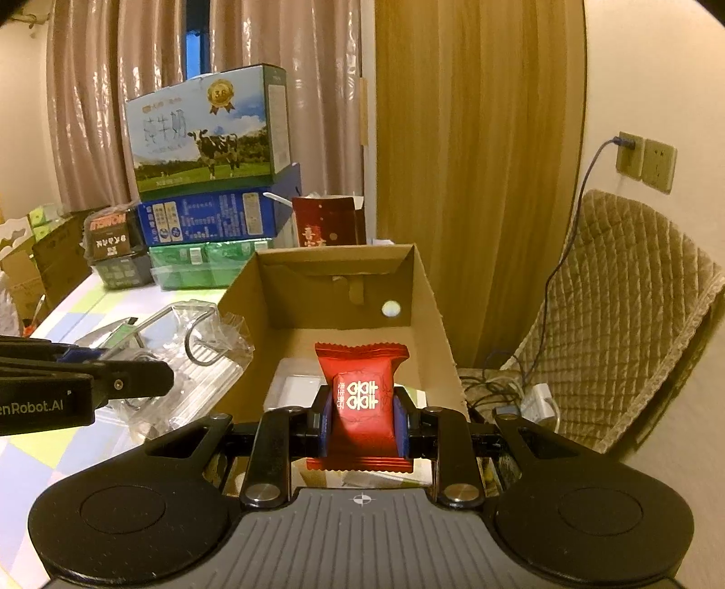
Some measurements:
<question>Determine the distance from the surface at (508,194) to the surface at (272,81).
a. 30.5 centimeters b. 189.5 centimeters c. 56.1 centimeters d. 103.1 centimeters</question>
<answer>c</answer>
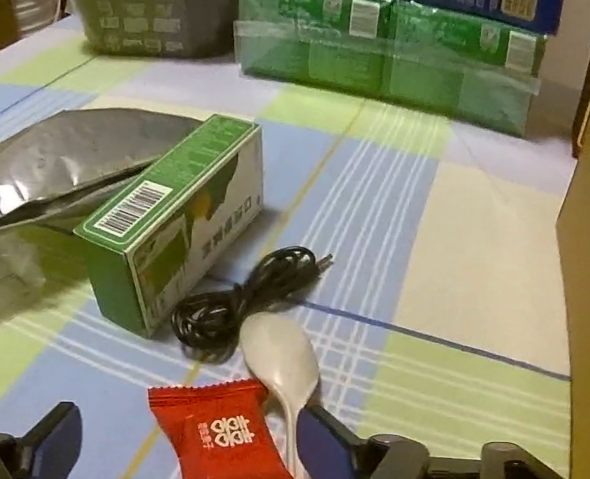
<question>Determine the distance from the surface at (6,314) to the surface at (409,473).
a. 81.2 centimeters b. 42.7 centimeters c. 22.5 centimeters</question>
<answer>c</answer>
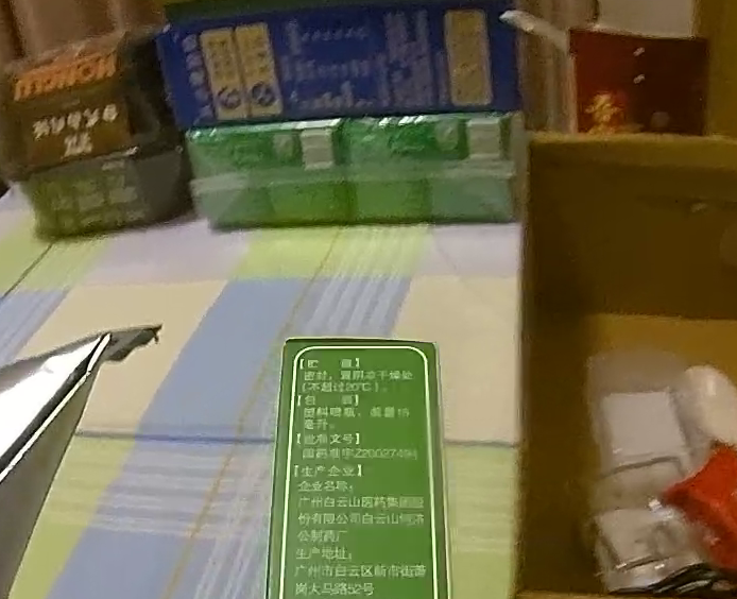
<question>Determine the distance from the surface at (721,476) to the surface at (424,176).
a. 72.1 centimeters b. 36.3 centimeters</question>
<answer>b</answer>
